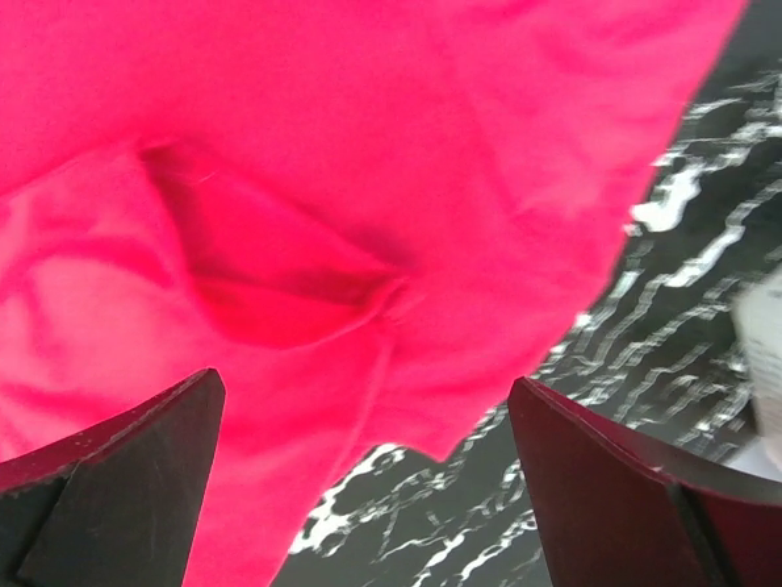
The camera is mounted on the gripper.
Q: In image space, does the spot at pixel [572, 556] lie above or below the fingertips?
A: below
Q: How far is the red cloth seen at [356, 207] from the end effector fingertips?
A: 87 mm
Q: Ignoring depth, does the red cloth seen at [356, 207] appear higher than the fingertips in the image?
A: yes
